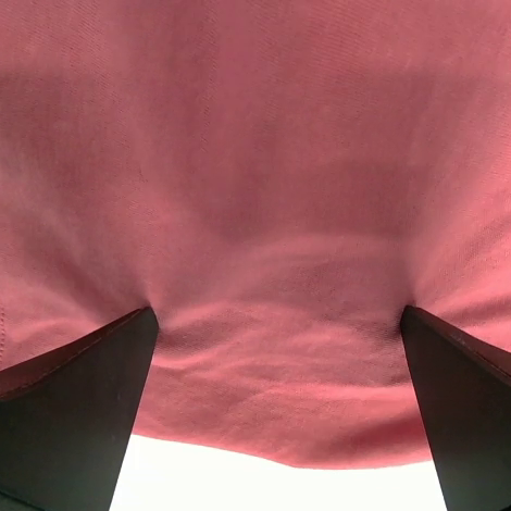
am I lined up on the cloth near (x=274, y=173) to within 3 centimetres
Reply YES or NO.
NO

How far is the cloth in front of your fingers, counting only the gripper's forward direction, in centimetres?
0.6

